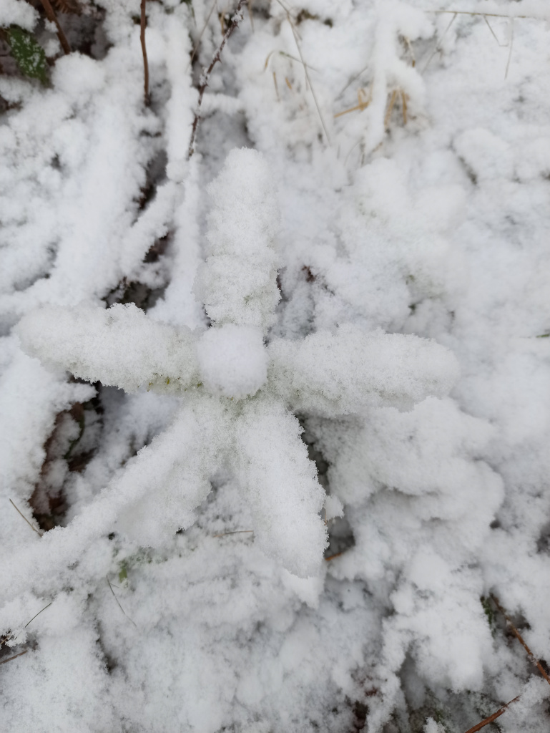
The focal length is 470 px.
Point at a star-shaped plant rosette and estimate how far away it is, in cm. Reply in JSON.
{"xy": [234, 384], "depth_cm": 19.8}
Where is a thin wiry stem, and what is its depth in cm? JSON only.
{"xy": [511, 48], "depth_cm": 29.2}
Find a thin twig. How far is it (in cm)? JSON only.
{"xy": [480, 13], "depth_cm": 29.6}
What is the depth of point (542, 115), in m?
0.29
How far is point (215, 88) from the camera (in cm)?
30.4
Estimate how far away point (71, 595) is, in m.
0.25
